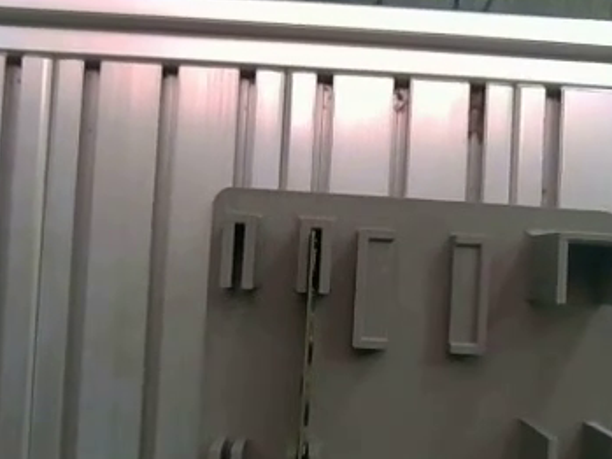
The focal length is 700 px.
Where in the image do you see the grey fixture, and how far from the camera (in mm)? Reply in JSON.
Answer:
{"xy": [491, 407], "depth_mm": 343}

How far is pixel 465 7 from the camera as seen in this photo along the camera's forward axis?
1211mm

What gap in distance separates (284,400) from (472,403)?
94mm

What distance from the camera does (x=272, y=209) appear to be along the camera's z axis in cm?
34.8

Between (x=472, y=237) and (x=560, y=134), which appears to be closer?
(x=472, y=237)

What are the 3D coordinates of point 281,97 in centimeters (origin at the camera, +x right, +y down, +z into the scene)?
(-1.2, -6.8, 36.1)

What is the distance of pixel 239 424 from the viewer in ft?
1.126

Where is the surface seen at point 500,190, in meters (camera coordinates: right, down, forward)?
(0.100, -0.020, 0.356)

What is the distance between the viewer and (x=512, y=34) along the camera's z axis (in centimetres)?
35.7

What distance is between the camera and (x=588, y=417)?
0.343 m

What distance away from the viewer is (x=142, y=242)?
355mm

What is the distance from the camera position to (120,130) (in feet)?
1.177

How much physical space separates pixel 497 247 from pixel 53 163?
22.9cm

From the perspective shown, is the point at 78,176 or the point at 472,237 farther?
the point at 78,176

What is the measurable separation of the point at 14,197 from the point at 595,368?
30.6 centimetres

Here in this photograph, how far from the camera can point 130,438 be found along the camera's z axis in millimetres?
350

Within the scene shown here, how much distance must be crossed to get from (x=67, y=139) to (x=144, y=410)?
144mm
